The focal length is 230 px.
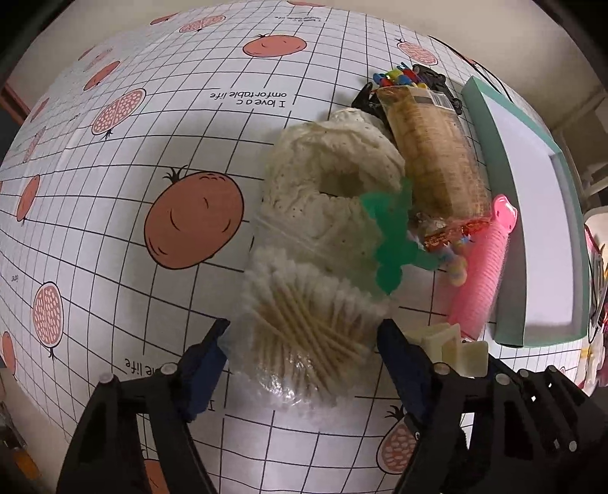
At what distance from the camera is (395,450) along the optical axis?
112mm

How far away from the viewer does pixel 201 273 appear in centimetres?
12.6

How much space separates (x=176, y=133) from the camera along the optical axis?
14.2 cm

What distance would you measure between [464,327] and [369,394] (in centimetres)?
7.0

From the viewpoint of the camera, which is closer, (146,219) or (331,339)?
(331,339)

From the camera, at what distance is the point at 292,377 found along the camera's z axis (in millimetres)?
94

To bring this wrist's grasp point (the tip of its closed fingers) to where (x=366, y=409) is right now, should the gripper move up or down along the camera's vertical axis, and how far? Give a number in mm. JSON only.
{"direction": "down", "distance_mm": 56}

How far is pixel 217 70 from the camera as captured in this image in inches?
6.22

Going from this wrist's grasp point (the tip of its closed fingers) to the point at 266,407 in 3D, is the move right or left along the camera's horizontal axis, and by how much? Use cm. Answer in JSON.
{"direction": "left", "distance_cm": 2.1}

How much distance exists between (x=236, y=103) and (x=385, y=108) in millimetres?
114

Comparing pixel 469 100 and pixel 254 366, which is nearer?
pixel 254 366

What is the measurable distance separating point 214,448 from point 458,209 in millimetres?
197

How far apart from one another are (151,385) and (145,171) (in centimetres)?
14.6

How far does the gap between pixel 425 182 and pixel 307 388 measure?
11.4cm

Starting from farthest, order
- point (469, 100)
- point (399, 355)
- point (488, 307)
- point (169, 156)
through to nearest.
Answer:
1. point (469, 100)
2. point (169, 156)
3. point (488, 307)
4. point (399, 355)

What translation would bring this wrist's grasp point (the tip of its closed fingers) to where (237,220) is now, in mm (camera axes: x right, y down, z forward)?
(-38, -59, 2)

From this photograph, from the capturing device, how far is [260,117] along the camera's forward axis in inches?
5.81

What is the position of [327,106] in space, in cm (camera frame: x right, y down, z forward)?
(1.9, -12.2, 15.4)

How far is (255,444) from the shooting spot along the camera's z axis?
0.109 meters

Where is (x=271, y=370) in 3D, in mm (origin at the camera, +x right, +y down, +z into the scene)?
(-14, 48, 94)

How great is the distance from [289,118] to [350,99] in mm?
58

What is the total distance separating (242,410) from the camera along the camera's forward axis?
0.113 metres

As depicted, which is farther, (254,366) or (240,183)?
(240,183)

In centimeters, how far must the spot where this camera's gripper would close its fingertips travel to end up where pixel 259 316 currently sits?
4.2

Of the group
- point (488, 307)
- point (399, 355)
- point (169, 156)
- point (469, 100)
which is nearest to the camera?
point (399, 355)

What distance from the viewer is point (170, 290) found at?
0.402ft

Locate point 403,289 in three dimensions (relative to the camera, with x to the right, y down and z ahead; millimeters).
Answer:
(61, 17, 132)
